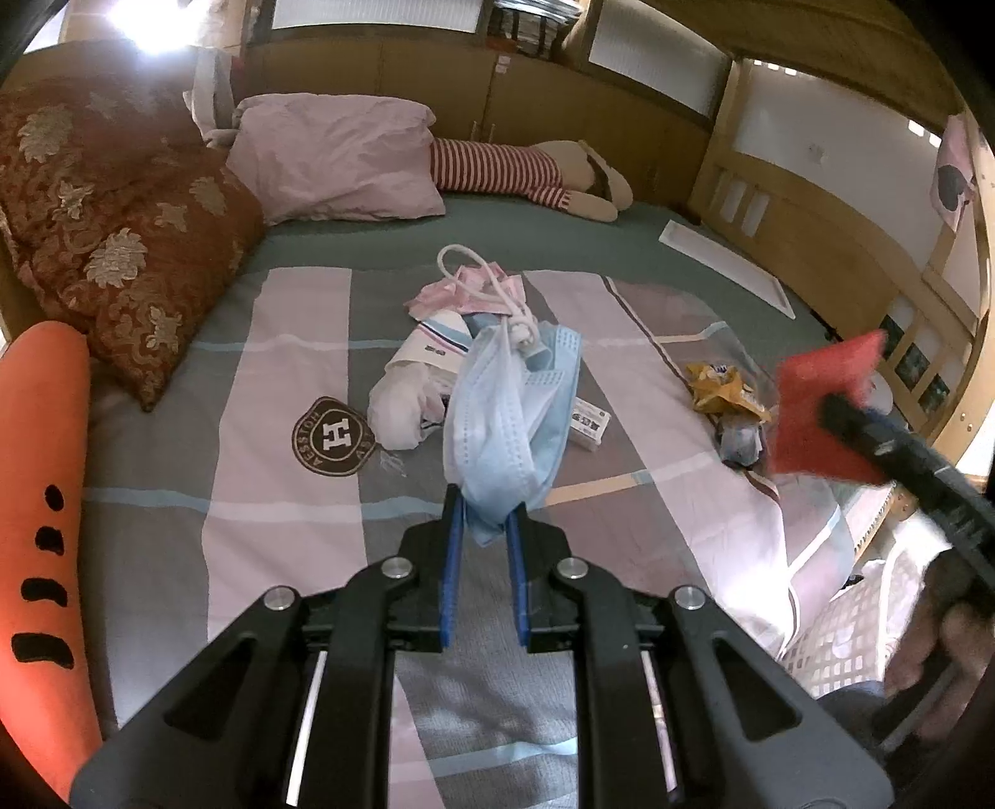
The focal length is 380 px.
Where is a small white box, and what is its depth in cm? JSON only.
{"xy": [589, 425], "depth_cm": 35.1}
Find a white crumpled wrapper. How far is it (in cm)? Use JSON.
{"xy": [403, 397], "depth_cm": 29.5}
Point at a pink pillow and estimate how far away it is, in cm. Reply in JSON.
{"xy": [335, 156], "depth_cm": 62.3}
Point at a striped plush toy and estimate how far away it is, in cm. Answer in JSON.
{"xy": [528, 173], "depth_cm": 91.3}
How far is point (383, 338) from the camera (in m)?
0.42
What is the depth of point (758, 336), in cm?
67.2
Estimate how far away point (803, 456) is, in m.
0.13
